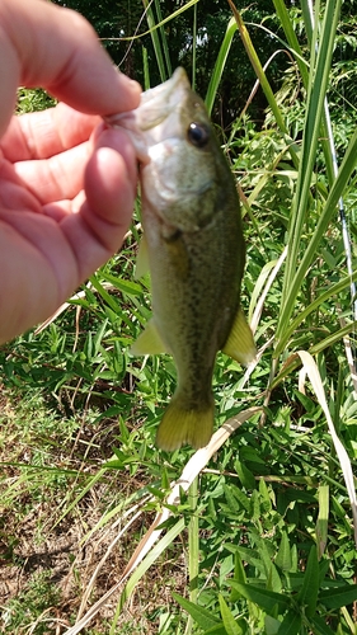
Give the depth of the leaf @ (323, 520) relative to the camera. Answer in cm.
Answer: Roughly 82.0 cm from the viewpoint.
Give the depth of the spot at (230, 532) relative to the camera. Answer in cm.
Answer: Roughly 86.5 cm from the viewpoint.
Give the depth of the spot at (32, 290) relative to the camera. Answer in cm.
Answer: Roughly 65.8 cm from the viewpoint.
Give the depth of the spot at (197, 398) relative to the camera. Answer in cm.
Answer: Roughly 70.9 cm from the viewpoint.
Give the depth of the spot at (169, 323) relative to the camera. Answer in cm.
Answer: Roughly 69.5 cm from the viewpoint.
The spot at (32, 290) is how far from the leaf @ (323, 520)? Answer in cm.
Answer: The distance is about 36.7 cm.
